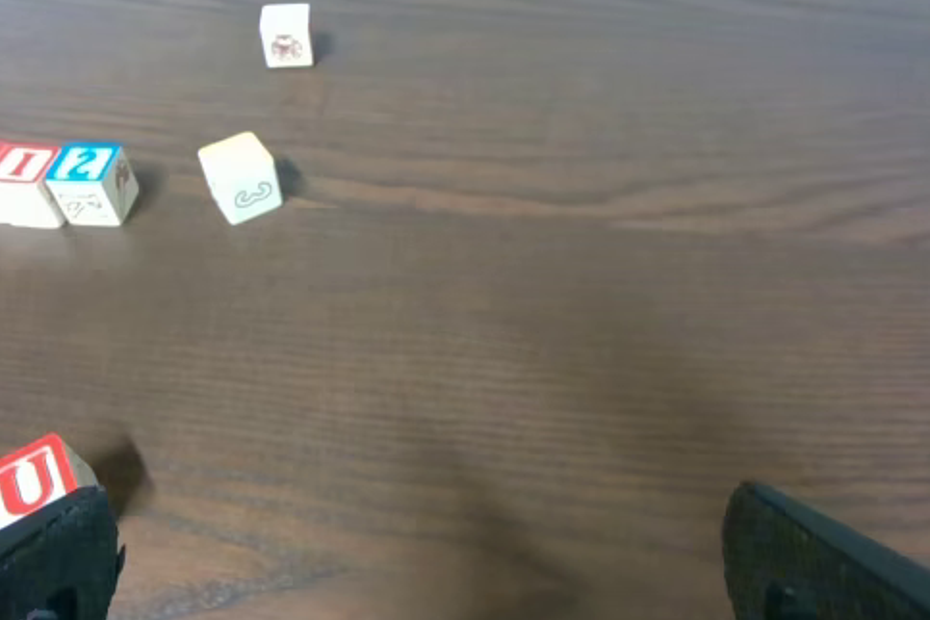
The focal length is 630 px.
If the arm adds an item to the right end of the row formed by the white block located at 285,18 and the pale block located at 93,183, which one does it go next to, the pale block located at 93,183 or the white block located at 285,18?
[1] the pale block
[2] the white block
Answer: [2] the white block
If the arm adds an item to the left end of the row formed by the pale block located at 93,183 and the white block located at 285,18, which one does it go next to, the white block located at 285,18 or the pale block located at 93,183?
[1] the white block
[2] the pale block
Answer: [2] the pale block
